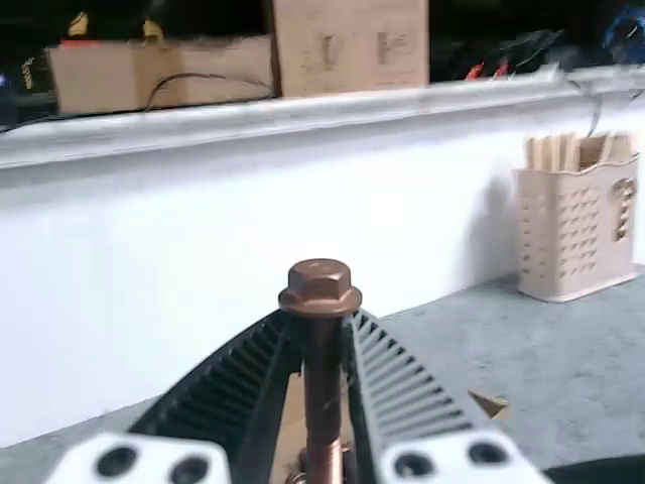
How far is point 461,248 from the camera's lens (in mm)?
641

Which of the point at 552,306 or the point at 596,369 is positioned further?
the point at 552,306

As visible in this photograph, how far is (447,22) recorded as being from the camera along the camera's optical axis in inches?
26.01

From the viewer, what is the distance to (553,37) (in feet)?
2.288

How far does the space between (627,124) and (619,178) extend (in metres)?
0.271

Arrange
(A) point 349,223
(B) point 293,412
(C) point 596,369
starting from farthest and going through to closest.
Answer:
1. (A) point 349,223
2. (C) point 596,369
3. (B) point 293,412

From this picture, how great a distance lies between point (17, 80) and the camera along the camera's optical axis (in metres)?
0.396

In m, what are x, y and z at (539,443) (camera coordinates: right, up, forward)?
(0.161, -0.149, 0.337)

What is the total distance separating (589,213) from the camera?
0.563m

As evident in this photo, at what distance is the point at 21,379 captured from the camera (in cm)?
41.4

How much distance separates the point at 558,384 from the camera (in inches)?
15.95

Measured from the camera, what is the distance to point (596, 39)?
79.8 cm

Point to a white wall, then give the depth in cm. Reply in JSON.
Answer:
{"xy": [203, 262], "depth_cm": 47.3}

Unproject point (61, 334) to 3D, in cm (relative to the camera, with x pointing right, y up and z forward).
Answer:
(-24.1, -8.6, 42.3)

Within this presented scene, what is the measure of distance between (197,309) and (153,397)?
0.100 m

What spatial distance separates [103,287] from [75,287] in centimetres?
2.3

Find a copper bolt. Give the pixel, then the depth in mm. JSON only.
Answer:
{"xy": [320, 304], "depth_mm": 112}

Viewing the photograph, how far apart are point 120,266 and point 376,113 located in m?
0.309

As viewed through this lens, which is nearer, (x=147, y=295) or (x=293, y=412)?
(x=293, y=412)
